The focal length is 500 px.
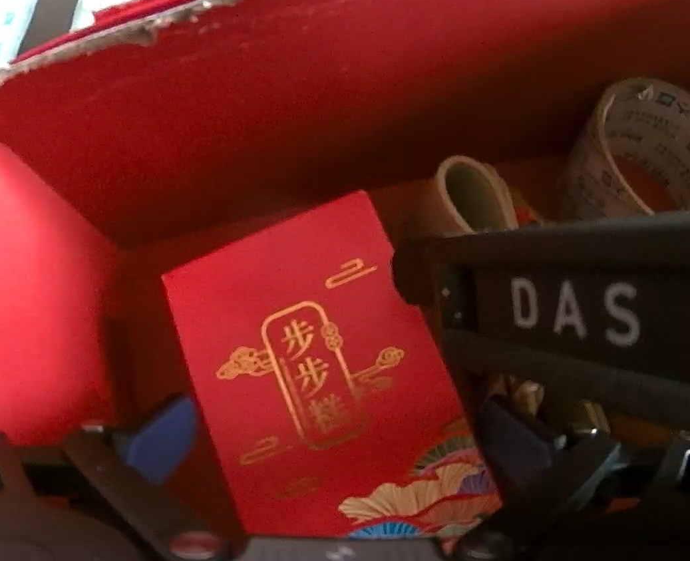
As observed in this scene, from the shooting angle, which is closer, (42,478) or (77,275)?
(42,478)

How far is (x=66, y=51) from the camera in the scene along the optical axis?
0.10m

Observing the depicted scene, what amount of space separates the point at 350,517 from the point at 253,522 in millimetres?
31

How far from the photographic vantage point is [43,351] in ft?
0.44

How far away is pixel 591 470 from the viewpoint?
7.7cm

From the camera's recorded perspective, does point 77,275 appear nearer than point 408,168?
Yes

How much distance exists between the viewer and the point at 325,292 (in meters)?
0.16

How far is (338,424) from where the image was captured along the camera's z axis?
15.1 cm

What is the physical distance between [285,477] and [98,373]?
8.1 cm

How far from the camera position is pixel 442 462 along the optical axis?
0.14 metres

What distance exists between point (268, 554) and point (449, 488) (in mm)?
98

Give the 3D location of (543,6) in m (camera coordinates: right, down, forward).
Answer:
(0.063, -0.087, 0.131)

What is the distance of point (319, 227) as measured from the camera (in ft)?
0.55

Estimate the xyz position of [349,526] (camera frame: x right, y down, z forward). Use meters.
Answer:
(0.001, 0.077, 0.142)

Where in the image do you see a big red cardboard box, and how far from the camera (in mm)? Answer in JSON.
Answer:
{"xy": [261, 90], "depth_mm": 145}

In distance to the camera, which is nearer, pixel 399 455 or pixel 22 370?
pixel 22 370

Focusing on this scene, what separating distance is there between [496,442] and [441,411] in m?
0.03

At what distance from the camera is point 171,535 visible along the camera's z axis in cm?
6.1
